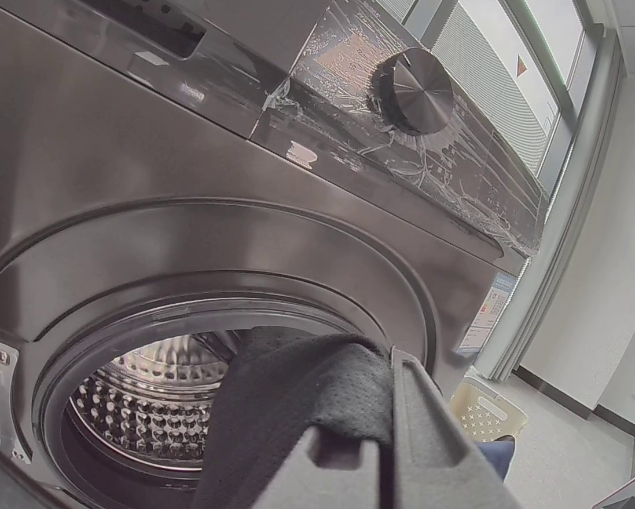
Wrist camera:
The point at (513, 48) closer than the point at (524, 131)? (Y/N)
Y
What's the depth of the point at (274, 258) in this frame? Use inches. A rough figure will do.
roughly 8 in
Give me the direct distance from the point at (274, 258) to the point at (622, 71). Use inches. A rough figure will do.
roughly 127 in
Report the depth value at the point at (371, 165). Use inches. A rough figure will do.
roughly 7 in
Tell me if the point at (622, 71) is nearer to the camera than 23 in. (Y/N)
N
I'd like the distance from the camera to the point at (471, 117). Use inches. A rough figure will do.
roughly 8 in
